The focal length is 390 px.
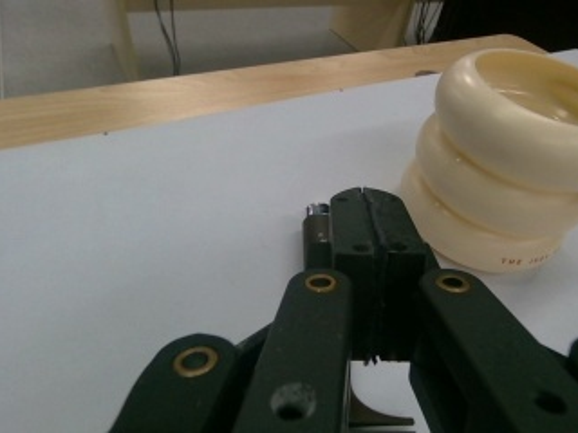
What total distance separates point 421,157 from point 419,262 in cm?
15.2

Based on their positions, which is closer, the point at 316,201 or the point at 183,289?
the point at 183,289

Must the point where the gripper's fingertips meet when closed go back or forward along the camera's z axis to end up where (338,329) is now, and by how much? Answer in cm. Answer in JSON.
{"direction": "back", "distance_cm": 5.0}

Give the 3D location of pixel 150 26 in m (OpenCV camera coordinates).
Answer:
(-0.617, -0.857, 1.812)

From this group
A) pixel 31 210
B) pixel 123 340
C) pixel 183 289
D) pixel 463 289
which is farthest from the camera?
pixel 31 210

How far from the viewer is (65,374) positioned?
17.3cm

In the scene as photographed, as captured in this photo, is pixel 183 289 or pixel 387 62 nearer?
pixel 183 289

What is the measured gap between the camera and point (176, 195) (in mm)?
250

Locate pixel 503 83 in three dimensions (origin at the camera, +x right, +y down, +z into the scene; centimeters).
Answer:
(12.4, -7.7, 21.7)

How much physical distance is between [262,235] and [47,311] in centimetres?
11.1

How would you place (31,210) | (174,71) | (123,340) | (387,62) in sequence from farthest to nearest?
(174,71)
(387,62)
(31,210)
(123,340)

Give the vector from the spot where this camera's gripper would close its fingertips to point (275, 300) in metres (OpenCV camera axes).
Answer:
(-0.026, 0.041, 0.094)

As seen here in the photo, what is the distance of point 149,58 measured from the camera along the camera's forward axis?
5.660 ft

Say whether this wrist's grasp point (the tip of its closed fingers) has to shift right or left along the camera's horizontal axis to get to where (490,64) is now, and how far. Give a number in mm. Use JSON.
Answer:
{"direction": "right", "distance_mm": 91}

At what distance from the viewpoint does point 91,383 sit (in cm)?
17.1

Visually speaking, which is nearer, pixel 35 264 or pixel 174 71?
pixel 35 264

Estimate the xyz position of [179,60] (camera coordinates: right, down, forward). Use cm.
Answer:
(-45.4, -65.5, 168.4)

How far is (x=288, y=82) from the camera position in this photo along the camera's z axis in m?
0.400

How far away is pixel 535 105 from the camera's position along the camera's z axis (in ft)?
0.703

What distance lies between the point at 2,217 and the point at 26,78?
1717 mm

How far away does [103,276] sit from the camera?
0.679ft

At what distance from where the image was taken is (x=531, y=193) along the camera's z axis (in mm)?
179

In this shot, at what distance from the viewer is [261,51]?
5.938 ft

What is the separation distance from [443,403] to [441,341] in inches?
0.54

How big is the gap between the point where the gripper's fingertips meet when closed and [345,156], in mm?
190

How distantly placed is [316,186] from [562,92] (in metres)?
0.155

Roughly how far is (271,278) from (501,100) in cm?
14.3
